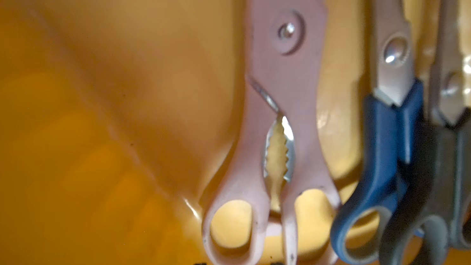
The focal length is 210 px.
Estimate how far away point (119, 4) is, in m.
0.071
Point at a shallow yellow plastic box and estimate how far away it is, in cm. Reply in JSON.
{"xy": [88, 63], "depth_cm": 7.8}
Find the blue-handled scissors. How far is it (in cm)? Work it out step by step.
Location: (394, 103)
Opposite edges: (362, 264), (402, 1)
Apparent size = sqrt((402 - 362)**2 + (264 - 1)**2) = 266 px
True size ~ 11.3 cm
Distance = focal length * true size / apparent size = 210 * 11.3 / 266 = 8.9 cm
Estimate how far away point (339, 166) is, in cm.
10.1
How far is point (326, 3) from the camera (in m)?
0.070
